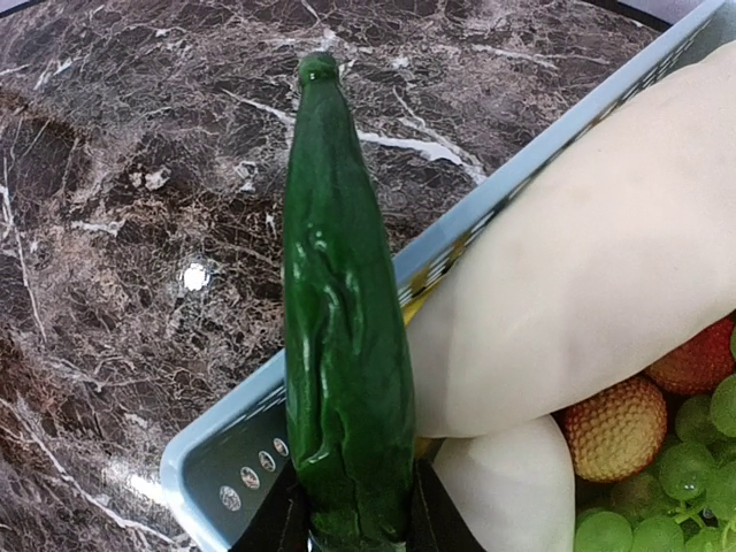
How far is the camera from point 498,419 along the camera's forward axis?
0.086 m

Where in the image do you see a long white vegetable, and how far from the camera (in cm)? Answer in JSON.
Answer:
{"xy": [575, 276], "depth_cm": 7.3}

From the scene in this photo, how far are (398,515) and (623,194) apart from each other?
0.082 m

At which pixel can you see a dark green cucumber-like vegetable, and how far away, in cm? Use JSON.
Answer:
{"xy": [345, 334], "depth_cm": 6.6}

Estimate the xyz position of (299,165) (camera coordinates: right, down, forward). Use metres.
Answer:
(-0.010, -0.020, 0.068)

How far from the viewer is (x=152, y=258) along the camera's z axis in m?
0.187

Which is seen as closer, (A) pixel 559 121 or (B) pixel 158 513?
(A) pixel 559 121

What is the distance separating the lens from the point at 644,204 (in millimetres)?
68

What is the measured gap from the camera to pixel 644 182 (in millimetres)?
68

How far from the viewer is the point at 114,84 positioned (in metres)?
0.203

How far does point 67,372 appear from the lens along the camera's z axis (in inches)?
7.41

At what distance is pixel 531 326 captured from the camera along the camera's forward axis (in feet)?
0.247

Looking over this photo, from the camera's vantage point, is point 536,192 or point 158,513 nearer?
point 536,192

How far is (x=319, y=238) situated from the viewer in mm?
64

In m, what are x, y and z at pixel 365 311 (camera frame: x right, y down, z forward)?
(0.001, 0.006, 0.066)

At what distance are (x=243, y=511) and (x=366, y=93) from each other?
0.186 meters

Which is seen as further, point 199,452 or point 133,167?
point 133,167

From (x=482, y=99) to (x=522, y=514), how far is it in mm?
178

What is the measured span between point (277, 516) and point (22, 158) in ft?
1.002
